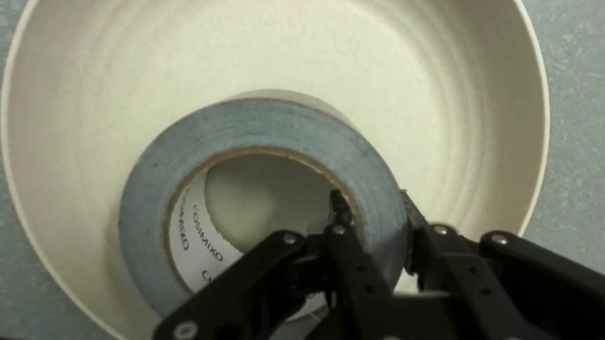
Q: Estimate how far from the lens the spot at (184, 226) is. Measure in centimeters.
A: 16.8 cm.
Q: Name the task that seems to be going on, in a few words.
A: Picking up or placing a roll of tape
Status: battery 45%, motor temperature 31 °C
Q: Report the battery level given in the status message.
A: The battery level is 45%.
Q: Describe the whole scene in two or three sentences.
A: A roll of grey tape sits in a round, cream-coloured dish on a speckled grey surface. A black gripper reaches in from the bottom right, with its fingers at the edge of the roll. Part of a white label with printed text is visible inside the roll.
Q: Give the 3D distance separating the plate at (326, 42) and the spot at (27, 147). Measure in centimeters.
A: 14.9 cm.
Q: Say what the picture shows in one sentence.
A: The picture shows a black gripper at a roll of grey tape in a round, cream-coloured dish.
